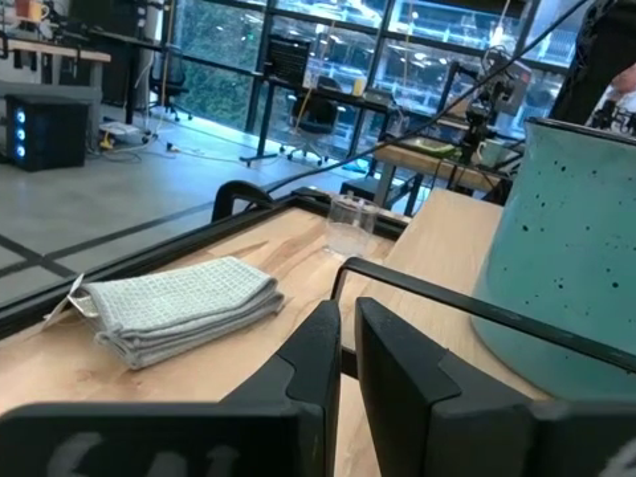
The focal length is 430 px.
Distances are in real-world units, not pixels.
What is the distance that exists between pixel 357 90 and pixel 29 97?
9.081ft

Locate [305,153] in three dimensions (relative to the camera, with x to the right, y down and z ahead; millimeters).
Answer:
(-144, -958, 4834)

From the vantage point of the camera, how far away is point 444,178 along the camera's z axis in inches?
81.50

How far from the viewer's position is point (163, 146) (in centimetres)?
444.2

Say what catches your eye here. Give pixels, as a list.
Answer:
- teal mug (606, 265)

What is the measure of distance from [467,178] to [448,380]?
2.084m

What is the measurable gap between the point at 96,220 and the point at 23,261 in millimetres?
630

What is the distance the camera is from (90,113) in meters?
3.430

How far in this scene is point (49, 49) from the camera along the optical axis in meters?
2.962

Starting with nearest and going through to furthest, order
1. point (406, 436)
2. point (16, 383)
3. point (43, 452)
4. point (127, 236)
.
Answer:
point (43, 452) → point (406, 436) → point (16, 383) → point (127, 236)

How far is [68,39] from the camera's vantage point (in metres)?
3.372

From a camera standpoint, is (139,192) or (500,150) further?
(139,192)

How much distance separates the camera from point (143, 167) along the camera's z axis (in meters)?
3.716

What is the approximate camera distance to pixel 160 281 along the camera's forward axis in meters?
0.415

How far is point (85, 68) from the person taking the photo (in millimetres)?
3477

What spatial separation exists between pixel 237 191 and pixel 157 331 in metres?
0.414

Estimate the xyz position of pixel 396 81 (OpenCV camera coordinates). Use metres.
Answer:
(0.779, -1.556, 4.285)

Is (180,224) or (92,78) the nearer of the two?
(180,224)
